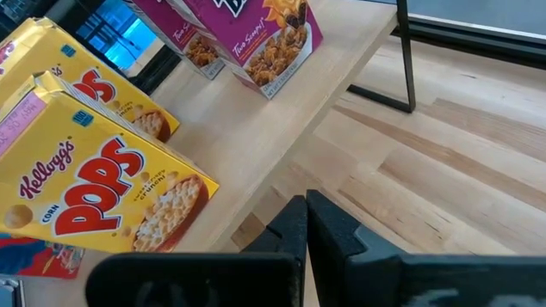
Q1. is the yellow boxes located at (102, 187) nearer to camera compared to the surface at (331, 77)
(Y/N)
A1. Y.

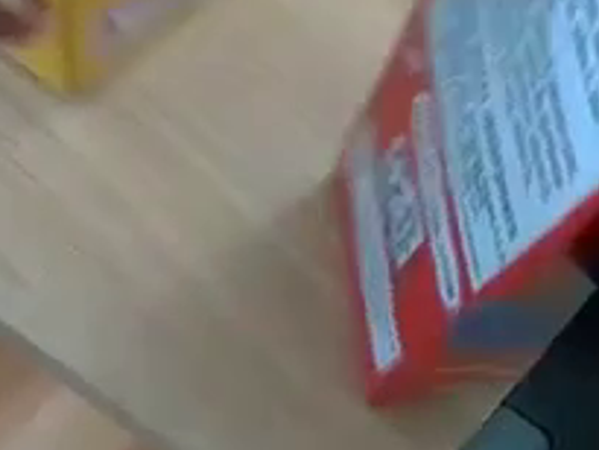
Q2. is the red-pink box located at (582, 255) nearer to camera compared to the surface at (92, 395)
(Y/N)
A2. Y.

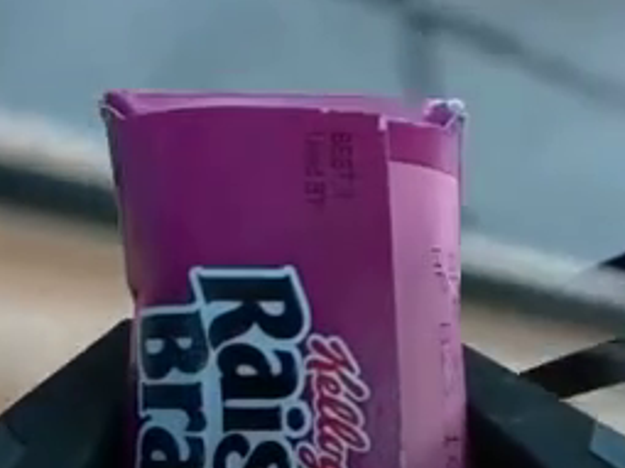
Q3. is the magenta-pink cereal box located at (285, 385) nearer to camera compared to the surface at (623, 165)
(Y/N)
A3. Y.

